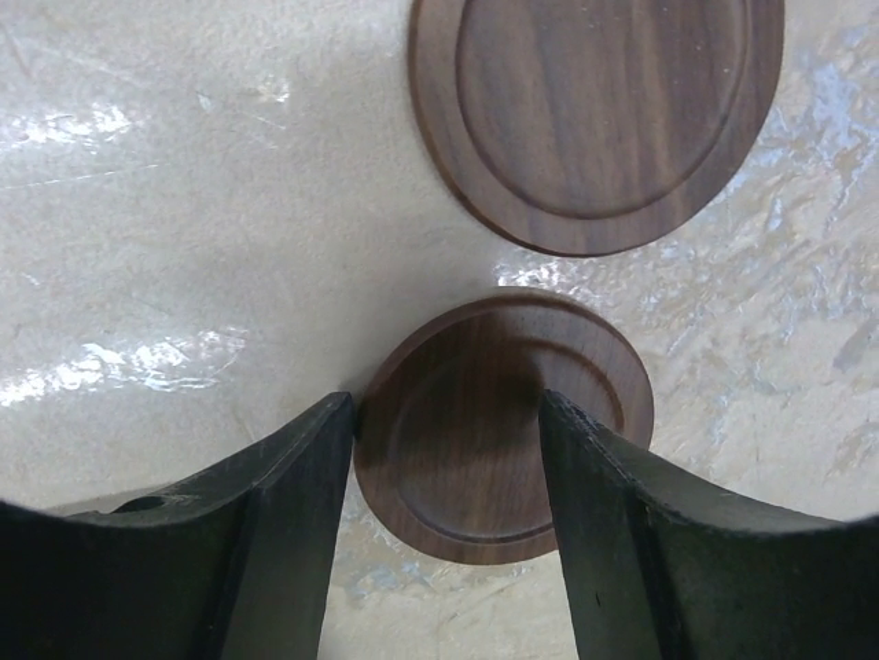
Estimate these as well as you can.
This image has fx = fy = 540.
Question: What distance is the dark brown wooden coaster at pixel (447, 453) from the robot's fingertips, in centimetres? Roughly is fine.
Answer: roughly 2 centimetres

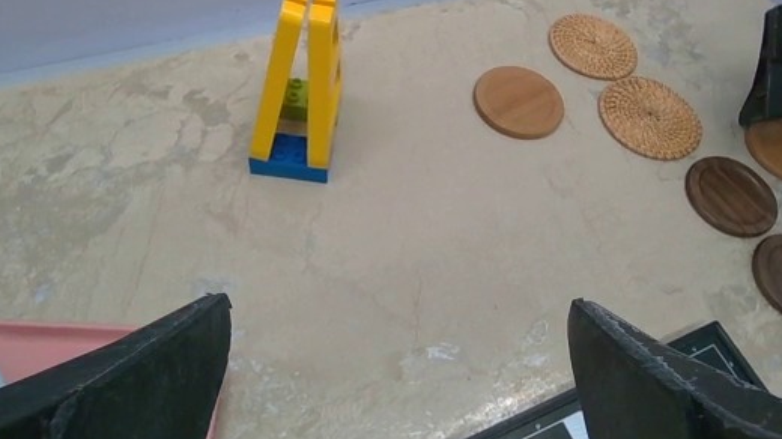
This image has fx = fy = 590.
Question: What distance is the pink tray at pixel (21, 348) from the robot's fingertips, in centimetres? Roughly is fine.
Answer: roughly 36 centimetres

